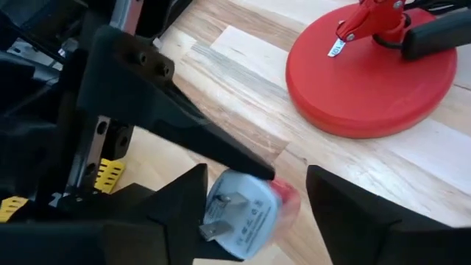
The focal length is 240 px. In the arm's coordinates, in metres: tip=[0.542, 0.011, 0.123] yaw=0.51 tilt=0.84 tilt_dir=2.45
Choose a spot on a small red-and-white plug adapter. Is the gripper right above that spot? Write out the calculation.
Small red-and-white plug adapter: at (246, 210)
Where the gripper would land: (258, 174)
Gap right in the picture ≈ -0.001 m
Gap up in the picture ≈ -0.018 m
Picture right, in the arm's axes = (cos(yaw), sin(yaw)) = (cos(0.51), sin(0.51)) = (0.873, 0.488)
Picture up, in the arm's axes = (-sin(yaw), cos(yaw)) = (-0.488, 0.873)
Move = gap right * picture right + gap up * picture up = -0.001 * (0.873, 0.488) + (-0.018) * (-0.488, 0.873) = (0.008, -0.016) m
New position = tip + move = (0.542, 0.011) + (0.008, -0.016) = (0.550, -0.005) m
Length of the move = sqrt(0.008^2 + (-0.016)^2) = 0.018 m
Lined up (within 0.02 m)? 0.018 < 0.02, so yes
